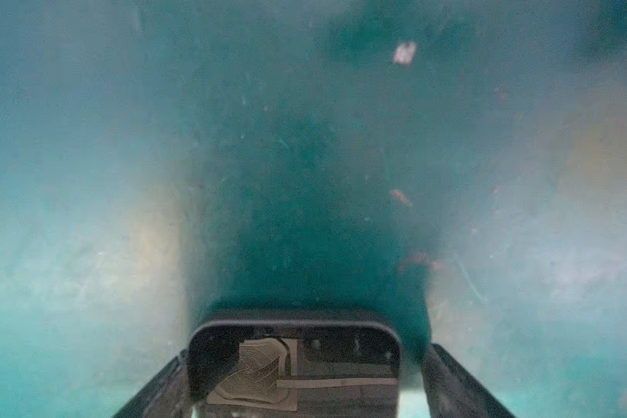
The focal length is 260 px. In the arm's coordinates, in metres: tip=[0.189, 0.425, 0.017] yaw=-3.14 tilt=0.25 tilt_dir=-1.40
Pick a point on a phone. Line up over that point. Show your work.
Phone: pixel (294, 385)
Going straight down, the gripper lands at: (302, 362)
Gap right in the picture: about -0.003 m
Gap up in the picture: about -0.003 m
Picture right, in the arm's axes = (cos(yaw), sin(yaw)) = (cos(-3.14), sin(-3.14)) = (-1.000, -0.002)
Picture up, in the arm's axes = (-sin(yaw), cos(yaw)) = (0.002, -1.000)
Move = gap right * picture right + gap up * picture up = -0.003 * (-1.000, -0.002) + (-0.003) * (0.002, -1.000) = (0.003, 0.003) m
Goal = tip + move = (0.189, 0.425) + (0.003, 0.003) = (0.192, 0.428) m
Distance to move = sqrt(0.003^2 + 0.003^2) = 0.004 m
Lined up before the move (within 0.02 m)? 0.004 < 0.02, so yes
